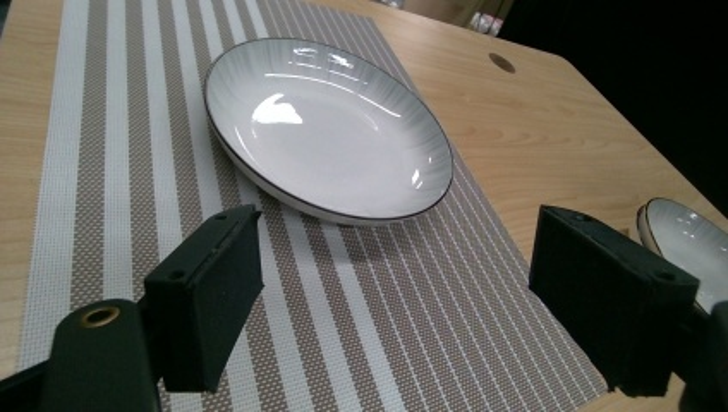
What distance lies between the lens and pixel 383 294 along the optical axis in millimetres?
226

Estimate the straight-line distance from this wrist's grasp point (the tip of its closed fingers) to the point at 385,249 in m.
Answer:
0.135

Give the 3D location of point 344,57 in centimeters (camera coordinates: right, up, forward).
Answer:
(-1.7, 12.6, 31.4)

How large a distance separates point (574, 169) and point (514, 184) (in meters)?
0.130

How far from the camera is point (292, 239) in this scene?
22.3cm

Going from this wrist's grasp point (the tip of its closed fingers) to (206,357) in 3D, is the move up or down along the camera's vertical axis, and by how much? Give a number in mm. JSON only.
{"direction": "down", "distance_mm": 20}

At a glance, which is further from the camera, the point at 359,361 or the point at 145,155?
the point at 145,155

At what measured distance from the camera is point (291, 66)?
11.58 inches

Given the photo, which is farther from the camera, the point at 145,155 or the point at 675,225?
the point at 675,225

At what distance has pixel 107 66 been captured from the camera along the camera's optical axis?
0.244 metres

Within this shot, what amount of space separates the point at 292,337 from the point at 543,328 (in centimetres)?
17.8

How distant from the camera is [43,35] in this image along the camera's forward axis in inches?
9.38

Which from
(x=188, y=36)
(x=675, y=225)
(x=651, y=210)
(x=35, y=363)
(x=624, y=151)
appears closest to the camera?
(x=35, y=363)

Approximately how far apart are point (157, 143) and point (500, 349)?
0.249 metres

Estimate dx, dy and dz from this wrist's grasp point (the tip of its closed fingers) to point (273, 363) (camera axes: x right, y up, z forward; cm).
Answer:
(-5.3, -6.8, 6.4)

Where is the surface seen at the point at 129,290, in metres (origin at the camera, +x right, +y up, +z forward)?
(-0.109, -0.039, 0.171)

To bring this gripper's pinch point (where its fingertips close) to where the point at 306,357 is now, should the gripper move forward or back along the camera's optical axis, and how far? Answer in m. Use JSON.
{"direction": "forward", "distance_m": 0.072}

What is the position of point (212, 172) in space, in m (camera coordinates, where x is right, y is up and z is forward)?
(-0.094, 0.021, 0.229)

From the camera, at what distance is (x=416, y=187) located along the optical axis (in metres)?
0.276

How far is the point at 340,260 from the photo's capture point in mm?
228

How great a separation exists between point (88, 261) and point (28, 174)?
5.8cm

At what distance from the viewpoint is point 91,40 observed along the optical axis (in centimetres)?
25.2

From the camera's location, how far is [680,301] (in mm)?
64

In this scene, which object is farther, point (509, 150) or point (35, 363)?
point (509, 150)

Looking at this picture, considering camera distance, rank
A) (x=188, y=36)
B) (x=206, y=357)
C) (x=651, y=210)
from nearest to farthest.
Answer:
(x=206, y=357), (x=188, y=36), (x=651, y=210)

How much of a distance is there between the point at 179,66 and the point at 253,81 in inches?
2.19

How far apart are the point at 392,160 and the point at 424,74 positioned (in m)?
0.180
